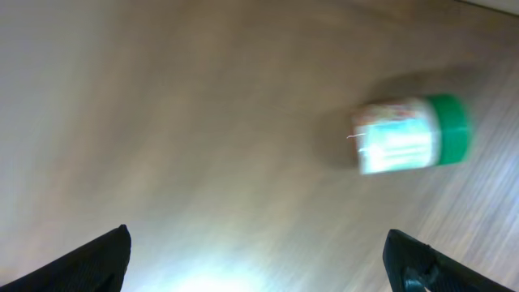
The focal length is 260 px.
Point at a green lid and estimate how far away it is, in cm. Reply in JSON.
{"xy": [452, 120], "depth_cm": 24.5}
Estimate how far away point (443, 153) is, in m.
0.247
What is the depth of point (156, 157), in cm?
38.6
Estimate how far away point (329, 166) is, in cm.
31.1
